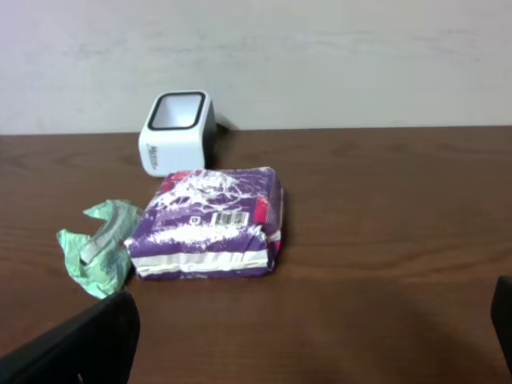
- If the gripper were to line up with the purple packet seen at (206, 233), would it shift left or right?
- Left.
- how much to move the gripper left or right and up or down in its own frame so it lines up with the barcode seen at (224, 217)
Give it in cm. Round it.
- Left: 7 cm, then down: 8 cm.
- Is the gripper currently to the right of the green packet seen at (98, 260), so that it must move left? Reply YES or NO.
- YES.
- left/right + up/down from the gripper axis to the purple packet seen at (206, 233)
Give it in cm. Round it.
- Left: 9 cm, then down: 9 cm.
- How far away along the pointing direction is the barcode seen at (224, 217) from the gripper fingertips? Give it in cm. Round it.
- 20 cm.
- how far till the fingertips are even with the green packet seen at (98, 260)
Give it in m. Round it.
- 0.18 m.
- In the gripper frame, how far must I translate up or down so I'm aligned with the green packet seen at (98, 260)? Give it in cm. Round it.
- Down: 11 cm.
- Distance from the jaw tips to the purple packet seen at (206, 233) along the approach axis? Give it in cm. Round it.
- 19 cm.
